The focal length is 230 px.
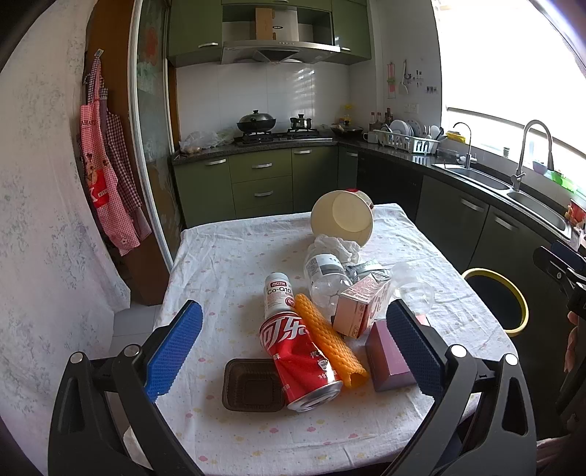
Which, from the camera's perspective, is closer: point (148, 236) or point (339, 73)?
point (148, 236)

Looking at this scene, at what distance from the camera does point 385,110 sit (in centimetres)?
162.6

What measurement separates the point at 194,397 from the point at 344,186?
66.70 inches

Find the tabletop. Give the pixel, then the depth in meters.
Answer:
[227,264], 0.448 meters

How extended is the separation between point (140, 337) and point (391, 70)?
270.8cm

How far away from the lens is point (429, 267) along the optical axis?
16.10 inches

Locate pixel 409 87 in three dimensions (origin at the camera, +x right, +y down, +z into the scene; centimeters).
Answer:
(95.1, -123.1, 130.1)

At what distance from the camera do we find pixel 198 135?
5.138 ft

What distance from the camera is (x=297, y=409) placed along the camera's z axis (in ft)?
0.59

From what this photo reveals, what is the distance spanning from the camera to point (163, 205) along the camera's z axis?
3.734 feet

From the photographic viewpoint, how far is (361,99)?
1.78 m

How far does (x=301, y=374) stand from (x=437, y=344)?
0.16 m

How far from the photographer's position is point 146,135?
0.90 metres

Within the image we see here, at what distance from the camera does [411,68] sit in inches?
46.84

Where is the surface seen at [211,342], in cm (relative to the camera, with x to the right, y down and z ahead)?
(-11.3, 14.6, 28.9)

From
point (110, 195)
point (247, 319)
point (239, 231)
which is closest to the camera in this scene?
point (247, 319)

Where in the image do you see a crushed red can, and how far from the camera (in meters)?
(297, 357), 0.204 meters

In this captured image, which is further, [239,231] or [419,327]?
[239,231]

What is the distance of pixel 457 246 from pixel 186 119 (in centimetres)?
214.3
